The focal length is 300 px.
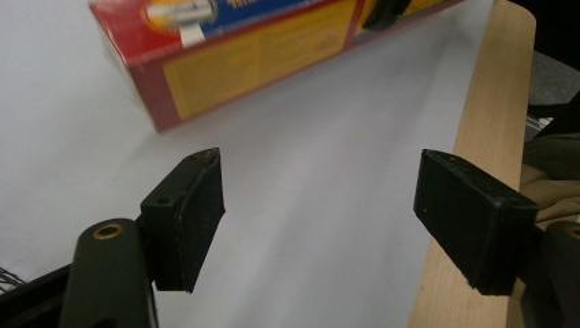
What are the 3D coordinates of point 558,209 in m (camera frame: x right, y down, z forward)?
(0.246, 0.042, 0.270)

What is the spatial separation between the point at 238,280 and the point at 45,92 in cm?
20.3

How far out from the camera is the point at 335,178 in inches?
8.89

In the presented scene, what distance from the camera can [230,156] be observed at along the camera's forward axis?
222 mm

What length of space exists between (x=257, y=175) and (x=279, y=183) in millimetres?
17

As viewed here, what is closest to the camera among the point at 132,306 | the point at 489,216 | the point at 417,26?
the point at 132,306

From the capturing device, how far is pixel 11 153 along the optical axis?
0.200m

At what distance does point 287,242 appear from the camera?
0.656 ft

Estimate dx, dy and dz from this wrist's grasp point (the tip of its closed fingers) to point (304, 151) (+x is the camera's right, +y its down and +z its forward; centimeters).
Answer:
(0.1, -1.2, 12.1)

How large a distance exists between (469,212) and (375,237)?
13.8 centimetres

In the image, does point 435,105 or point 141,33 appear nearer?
point 141,33

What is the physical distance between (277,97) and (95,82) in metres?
0.145

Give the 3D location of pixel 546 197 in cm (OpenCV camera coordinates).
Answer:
(24.5, 3.2, 28.2)

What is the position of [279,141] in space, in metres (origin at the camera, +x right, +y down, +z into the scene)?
(-0.008, -0.018, 0.233)

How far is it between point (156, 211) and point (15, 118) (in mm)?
222

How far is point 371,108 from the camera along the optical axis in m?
0.260

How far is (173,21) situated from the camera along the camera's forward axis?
0.158 metres

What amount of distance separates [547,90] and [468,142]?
1448mm

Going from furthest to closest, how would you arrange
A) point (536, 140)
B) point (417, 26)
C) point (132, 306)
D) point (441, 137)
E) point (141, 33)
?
point (536, 140)
point (417, 26)
point (441, 137)
point (141, 33)
point (132, 306)

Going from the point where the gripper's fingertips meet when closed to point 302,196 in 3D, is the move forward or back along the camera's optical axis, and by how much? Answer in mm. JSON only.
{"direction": "forward", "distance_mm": 104}

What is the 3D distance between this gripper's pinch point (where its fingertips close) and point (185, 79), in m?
0.106

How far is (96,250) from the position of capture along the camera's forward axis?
2.45 inches

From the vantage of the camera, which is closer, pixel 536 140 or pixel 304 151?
pixel 304 151

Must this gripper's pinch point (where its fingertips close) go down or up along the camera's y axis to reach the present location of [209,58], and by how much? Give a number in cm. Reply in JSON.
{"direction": "up", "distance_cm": 6.3}

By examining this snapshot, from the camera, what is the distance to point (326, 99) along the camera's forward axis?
257mm

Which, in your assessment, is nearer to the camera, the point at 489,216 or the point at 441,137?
the point at 489,216

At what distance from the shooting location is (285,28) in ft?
0.601
